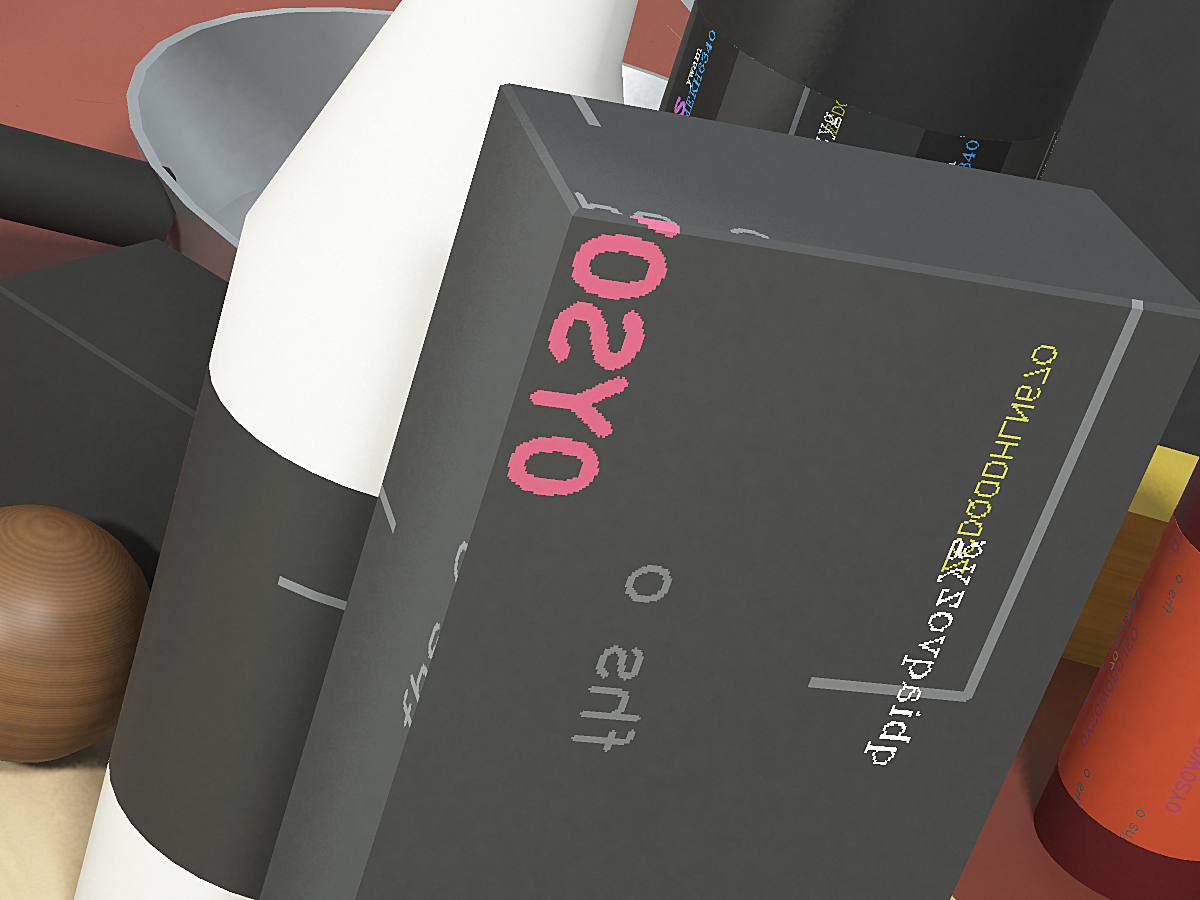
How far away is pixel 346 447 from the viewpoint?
13.94 inches

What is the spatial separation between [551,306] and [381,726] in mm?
67

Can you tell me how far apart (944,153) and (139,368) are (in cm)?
15.5

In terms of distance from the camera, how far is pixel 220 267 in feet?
1.965

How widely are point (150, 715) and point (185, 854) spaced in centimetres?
2.2

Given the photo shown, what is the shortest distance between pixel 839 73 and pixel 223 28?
295 millimetres

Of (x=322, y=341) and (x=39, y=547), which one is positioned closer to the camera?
(x=322, y=341)

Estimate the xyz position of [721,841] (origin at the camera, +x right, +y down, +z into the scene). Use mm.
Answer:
(16, 51, 329)

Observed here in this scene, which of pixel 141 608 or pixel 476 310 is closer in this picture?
pixel 476 310

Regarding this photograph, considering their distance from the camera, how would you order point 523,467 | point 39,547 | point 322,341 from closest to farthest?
point 523,467 < point 322,341 < point 39,547

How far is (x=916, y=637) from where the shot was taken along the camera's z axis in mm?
319

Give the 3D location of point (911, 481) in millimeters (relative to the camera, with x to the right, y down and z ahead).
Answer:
(38, 4, 306)

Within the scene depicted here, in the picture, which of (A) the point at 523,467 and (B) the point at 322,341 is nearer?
(A) the point at 523,467

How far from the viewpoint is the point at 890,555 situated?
1.021 feet

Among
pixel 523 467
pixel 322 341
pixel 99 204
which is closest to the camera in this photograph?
pixel 523 467

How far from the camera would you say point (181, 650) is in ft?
1.251

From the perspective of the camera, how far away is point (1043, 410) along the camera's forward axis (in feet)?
1.002

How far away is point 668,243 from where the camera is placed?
0.279 metres

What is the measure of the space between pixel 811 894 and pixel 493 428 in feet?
0.292

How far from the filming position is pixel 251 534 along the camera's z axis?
36.6 centimetres

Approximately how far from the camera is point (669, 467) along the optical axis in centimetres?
29.5

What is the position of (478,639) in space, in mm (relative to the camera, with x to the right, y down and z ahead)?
(-15, 23, 301)

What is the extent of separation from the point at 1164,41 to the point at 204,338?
2.385 ft
